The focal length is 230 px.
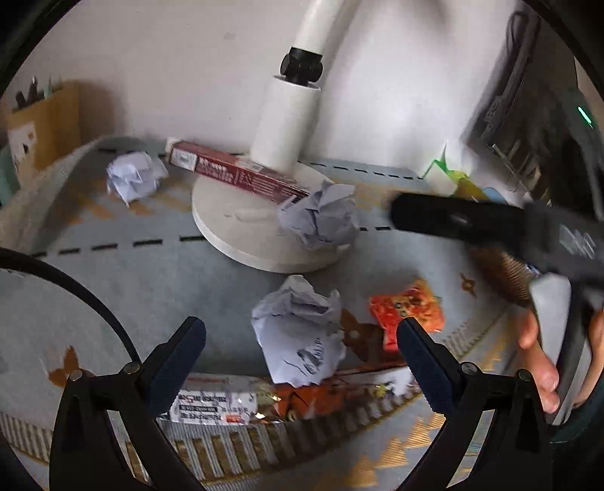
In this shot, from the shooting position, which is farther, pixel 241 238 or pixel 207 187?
pixel 207 187

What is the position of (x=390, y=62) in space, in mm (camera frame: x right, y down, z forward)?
(123, -257, 217)

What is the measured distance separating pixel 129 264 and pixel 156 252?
0.02 meters

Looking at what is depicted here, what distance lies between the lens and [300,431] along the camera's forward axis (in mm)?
105

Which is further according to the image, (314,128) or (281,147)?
(314,128)

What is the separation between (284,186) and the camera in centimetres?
19.7

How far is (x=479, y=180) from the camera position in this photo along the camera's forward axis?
1.644ft

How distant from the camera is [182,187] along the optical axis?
0.20 m

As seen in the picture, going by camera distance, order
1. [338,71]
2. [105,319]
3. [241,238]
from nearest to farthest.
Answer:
[105,319]
[241,238]
[338,71]

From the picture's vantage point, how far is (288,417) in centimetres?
9.7

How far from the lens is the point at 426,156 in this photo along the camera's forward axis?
38.9 centimetres

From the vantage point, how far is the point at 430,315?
16.4 cm

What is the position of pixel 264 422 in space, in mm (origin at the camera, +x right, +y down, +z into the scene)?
(-17, 84, 92)

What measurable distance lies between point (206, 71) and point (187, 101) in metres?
0.04

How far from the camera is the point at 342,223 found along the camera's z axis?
0.501 ft

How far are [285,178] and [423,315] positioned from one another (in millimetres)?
166

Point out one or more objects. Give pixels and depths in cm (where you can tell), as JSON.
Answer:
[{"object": "long maroon box", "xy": [238, 172], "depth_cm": 19.1}, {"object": "flat printed packet", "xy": [264, 402], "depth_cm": 9.8}, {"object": "orange snack wrapper", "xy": [408, 312]}, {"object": "crumpled paper ball", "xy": [300, 332], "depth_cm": 10.4}]

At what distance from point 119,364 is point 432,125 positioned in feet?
1.68
